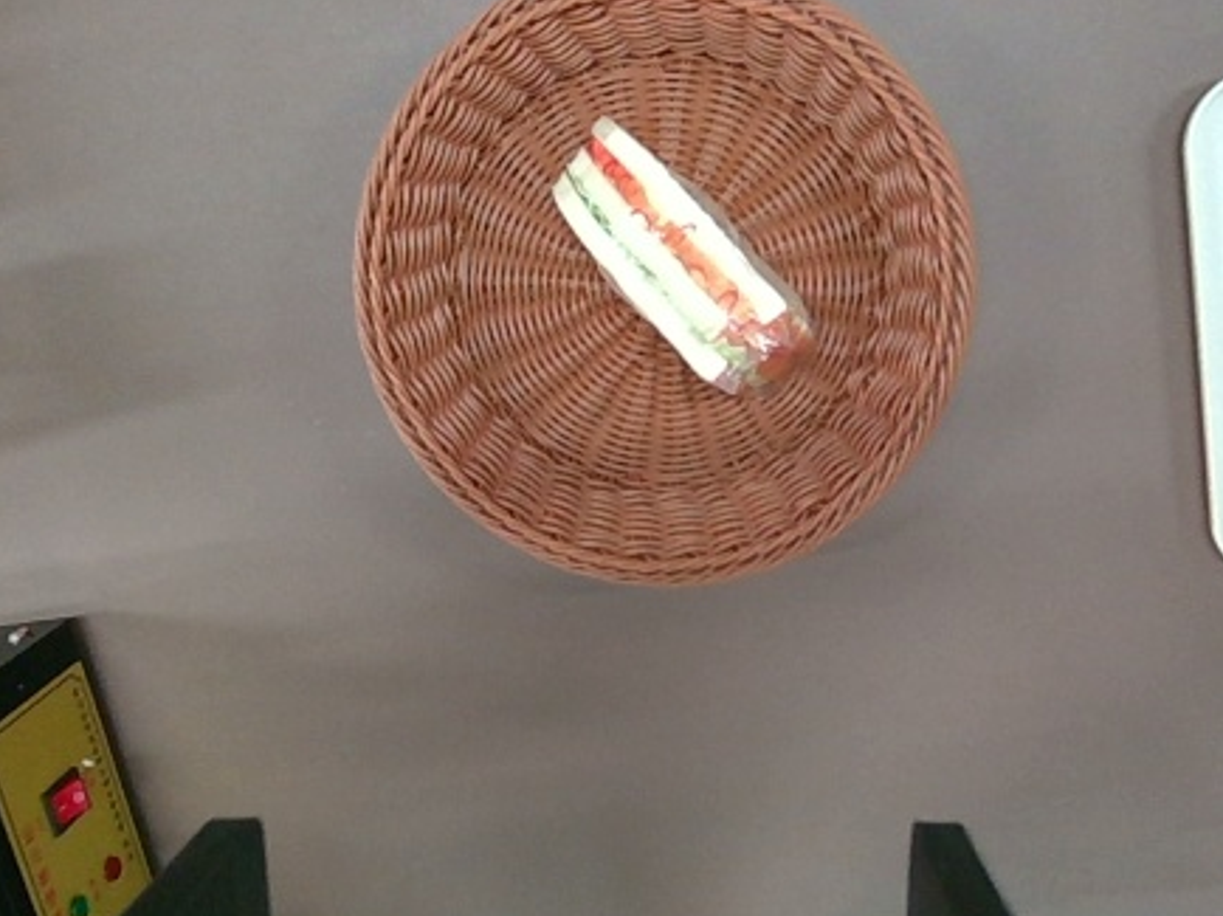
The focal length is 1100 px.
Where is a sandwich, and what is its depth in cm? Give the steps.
Position in the image: (680, 255)
Opposite edges: (628, 304), (719, 219)
Size in the image = √((719 − 628)² + (304 − 219)²) = 125 px
Real size ≈ 5.3 cm
Distance from the camera = focal length × real size ÷ size in the image = 1100 × 5.3 ÷ 125 = 46.6 cm
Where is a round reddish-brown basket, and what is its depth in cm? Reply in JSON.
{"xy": [474, 362], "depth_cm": 57.0}
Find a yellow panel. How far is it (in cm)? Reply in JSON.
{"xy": [54, 799], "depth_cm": 57.7}
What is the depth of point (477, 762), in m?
0.649
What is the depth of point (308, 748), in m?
0.648
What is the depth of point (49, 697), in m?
0.586
